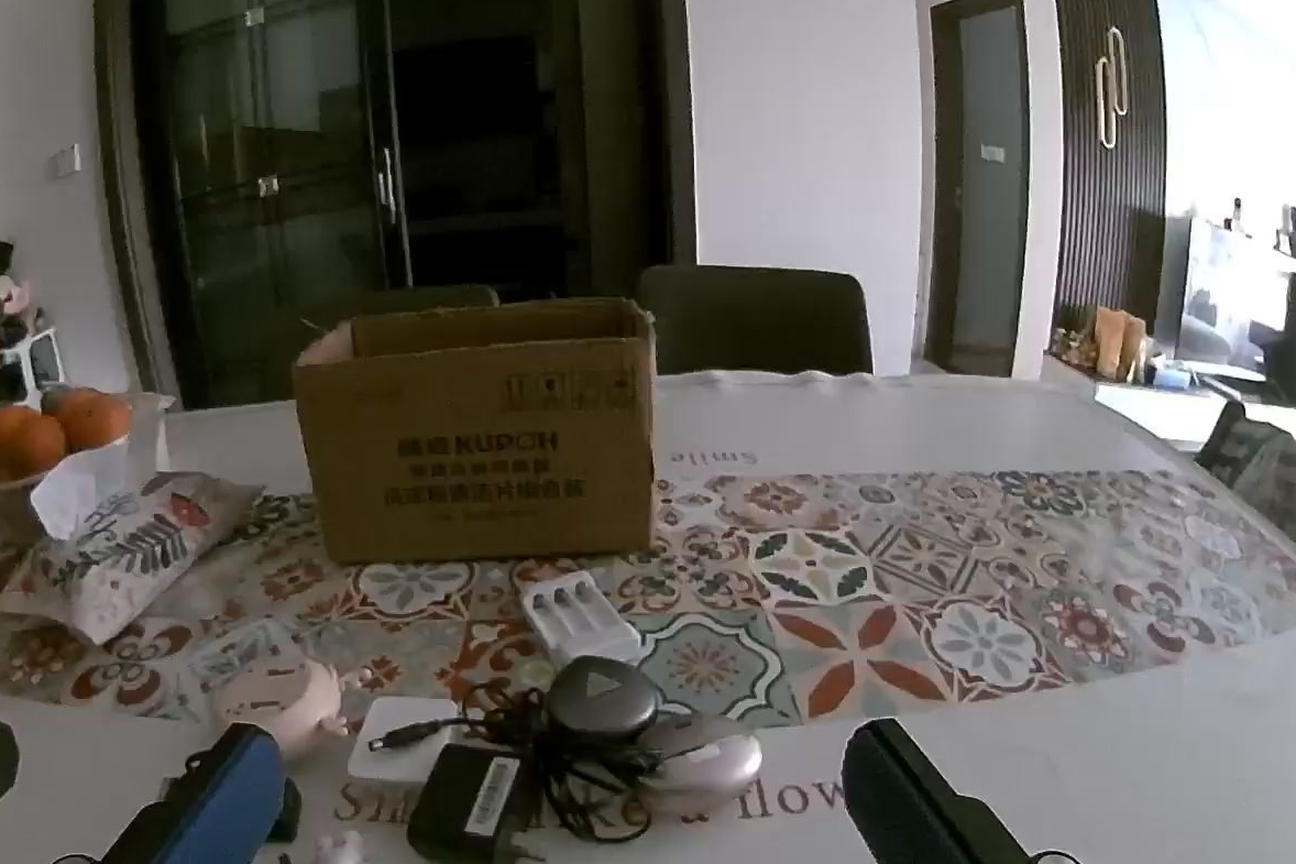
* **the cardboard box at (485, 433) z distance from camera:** 16.3 inches.
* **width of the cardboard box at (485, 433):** 8.7 inches.
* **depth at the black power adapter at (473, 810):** 10.0 inches.
